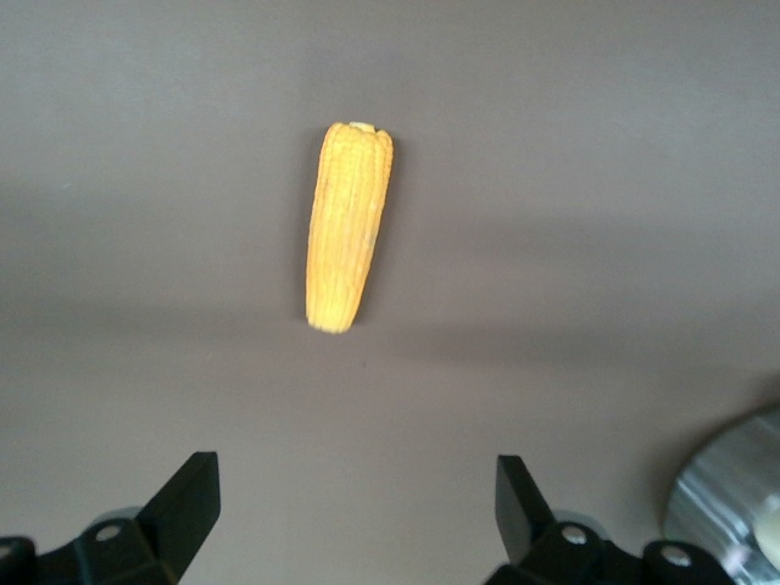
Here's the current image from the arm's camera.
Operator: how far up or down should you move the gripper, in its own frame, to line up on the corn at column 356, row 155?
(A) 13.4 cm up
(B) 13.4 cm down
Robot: A
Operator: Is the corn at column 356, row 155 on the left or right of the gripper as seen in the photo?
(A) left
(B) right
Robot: A
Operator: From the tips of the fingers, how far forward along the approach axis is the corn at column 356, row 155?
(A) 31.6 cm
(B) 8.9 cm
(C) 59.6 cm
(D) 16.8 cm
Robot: D
